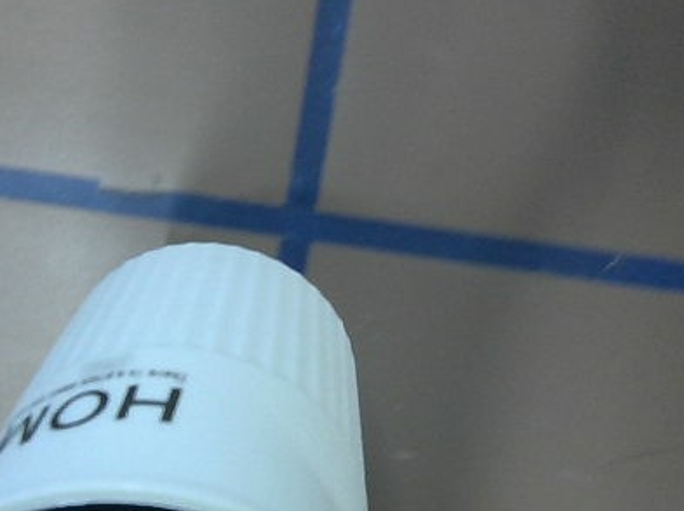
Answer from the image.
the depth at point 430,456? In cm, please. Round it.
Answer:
27cm
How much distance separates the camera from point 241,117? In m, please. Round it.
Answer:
0.24m
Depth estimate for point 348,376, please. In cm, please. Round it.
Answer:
19cm
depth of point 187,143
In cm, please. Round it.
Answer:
24cm
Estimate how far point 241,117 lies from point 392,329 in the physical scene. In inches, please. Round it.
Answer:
3in
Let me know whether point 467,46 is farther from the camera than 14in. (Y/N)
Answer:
N
